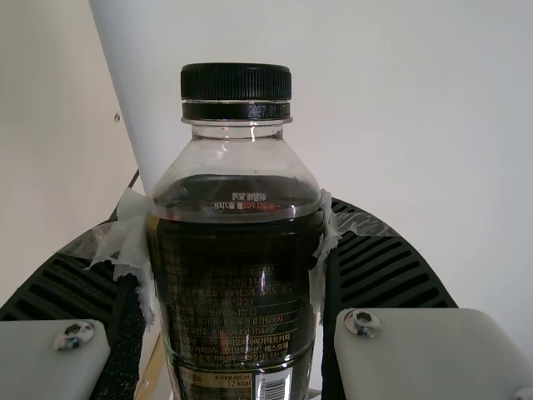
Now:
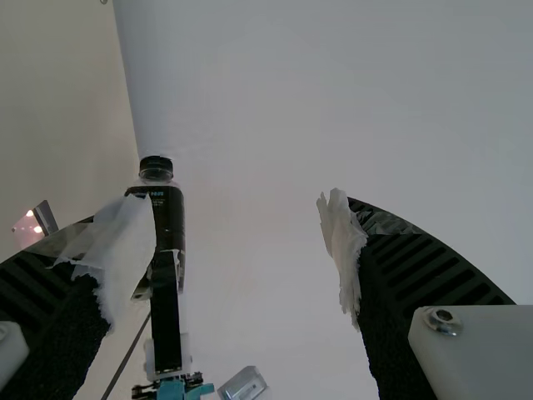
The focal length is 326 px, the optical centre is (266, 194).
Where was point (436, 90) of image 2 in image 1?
out of view
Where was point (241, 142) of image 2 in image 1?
out of view
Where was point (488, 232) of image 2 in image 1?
[496, 105]
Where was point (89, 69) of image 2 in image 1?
out of view
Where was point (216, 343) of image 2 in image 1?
hidden
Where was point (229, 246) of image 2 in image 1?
hidden
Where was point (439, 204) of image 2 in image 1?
[447, 69]
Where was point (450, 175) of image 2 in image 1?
[467, 29]
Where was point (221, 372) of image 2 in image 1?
hidden
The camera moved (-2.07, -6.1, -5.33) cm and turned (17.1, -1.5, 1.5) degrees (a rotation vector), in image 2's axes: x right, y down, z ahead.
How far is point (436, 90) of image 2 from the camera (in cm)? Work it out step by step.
Match in image 1: out of view, so can't triangulate
Depth by eye ≈ 46.0 cm
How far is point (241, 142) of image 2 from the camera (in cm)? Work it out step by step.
Match in image 1: out of view, so can't triangulate
Depth by eye ≈ 58.0 cm
